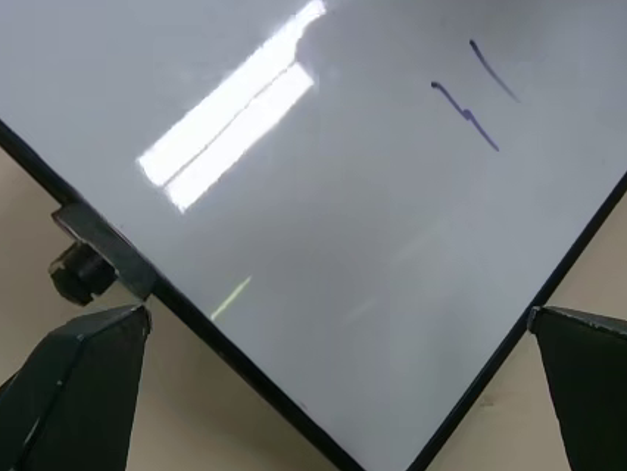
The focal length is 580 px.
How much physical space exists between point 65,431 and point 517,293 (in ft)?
0.42

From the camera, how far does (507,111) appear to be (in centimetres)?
17.2

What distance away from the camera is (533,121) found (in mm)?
174

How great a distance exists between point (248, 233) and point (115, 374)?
6.0 cm

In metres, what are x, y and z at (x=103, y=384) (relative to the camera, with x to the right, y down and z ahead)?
(-0.029, 0.021, 0.079)

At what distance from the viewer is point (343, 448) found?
0.453ft

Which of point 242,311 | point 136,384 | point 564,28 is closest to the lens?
point 136,384

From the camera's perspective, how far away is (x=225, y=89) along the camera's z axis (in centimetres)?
14.4

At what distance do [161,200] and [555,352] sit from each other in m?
0.09

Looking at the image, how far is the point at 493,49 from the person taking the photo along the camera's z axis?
175 mm

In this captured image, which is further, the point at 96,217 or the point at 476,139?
the point at 476,139

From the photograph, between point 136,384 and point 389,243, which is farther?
point 389,243

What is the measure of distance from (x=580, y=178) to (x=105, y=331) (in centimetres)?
14.8

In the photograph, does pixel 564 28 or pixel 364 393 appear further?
pixel 564 28

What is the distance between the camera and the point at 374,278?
148 mm

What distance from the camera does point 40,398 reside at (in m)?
0.06

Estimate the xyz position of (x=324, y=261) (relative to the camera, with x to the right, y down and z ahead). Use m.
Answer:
(0.003, 0.007, 0.145)

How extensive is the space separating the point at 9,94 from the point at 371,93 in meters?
0.09

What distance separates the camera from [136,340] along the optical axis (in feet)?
0.34

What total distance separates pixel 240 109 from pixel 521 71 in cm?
8.7

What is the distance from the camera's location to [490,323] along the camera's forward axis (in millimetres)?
157

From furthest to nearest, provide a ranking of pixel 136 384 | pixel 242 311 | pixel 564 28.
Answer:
pixel 564 28, pixel 242 311, pixel 136 384

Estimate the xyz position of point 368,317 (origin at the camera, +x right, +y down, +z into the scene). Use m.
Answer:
(0.014, 0.021, 0.146)
